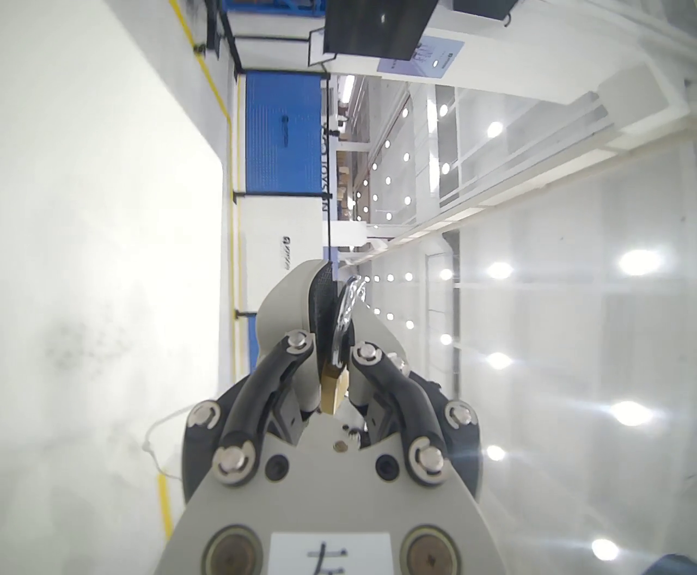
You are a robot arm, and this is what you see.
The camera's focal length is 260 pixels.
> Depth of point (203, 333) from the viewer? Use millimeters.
557 millimeters
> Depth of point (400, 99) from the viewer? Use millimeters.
8835 millimeters
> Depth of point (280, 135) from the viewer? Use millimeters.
3096 millimeters
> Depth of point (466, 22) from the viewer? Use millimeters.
2517 millimeters
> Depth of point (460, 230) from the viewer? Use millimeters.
7991 millimeters
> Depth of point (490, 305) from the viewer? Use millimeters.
7059 millimeters
